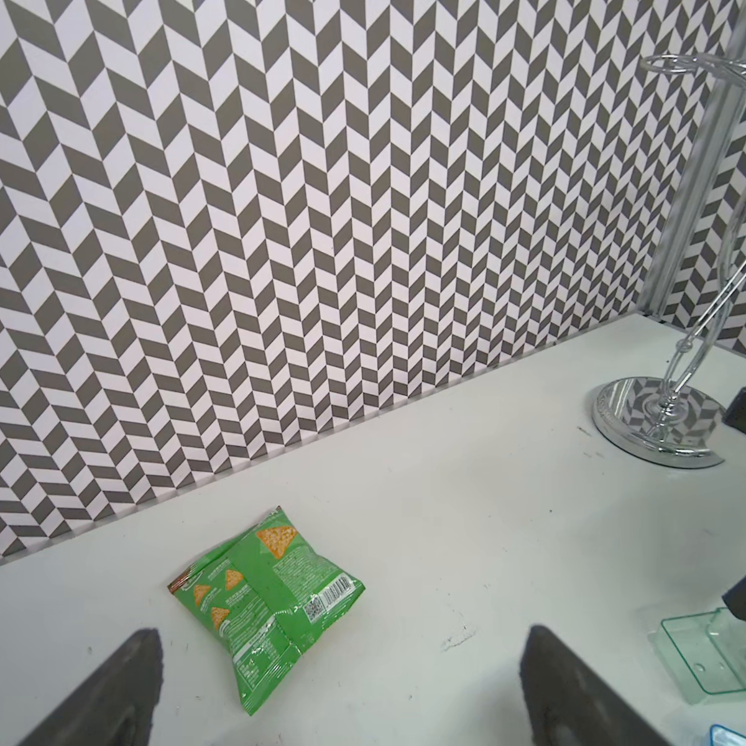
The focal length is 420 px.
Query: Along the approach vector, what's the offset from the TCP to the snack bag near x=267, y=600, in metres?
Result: 0.187 metres
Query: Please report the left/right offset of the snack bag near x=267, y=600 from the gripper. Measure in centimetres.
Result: left by 4.2 centimetres
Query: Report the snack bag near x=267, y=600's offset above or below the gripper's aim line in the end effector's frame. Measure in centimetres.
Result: down by 22.3 centimetres
